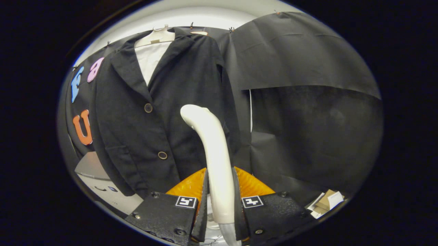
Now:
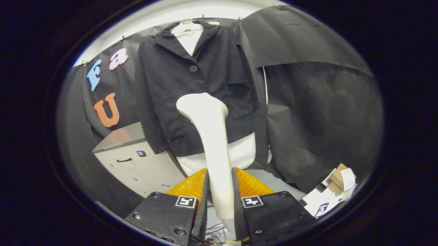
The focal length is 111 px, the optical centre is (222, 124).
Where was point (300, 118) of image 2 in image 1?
[287, 148]
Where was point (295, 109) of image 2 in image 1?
[282, 137]
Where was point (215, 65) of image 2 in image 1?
[179, 99]
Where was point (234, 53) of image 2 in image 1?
[212, 78]
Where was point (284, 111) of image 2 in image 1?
[270, 140]
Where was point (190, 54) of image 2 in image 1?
[146, 82]
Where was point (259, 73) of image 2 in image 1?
[244, 98]
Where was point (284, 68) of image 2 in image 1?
[274, 92]
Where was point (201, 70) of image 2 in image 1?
[158, 110]
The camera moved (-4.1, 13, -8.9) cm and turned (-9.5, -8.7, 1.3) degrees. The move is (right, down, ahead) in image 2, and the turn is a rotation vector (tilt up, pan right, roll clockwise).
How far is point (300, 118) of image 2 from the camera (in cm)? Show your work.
Same point in image 1: (287, 148)
Lens distortion: too large to triangulate
Depth by eye ≈ 68.8 cm
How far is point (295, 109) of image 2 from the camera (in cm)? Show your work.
Same point in image 1: (282, 137)
Lens distortion: too large to triangulate
Depth by eye ≈ 69.8 cm
